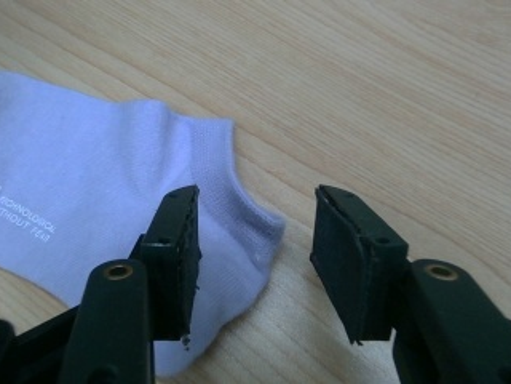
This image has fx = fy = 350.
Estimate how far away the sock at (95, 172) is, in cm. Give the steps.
Physical span ≈ 7.9 cm
Endpoints: (29, 279), (139, 101)
Apparent span = √((139 - 29)² + (279 - 101)²) = 209 px
Distance = focal length × physical span / apparent span = 350 × 7.9 / 209 = 13.2 cm
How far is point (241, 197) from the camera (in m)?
0.119
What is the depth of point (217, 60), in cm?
16.8
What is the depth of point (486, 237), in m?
0.118
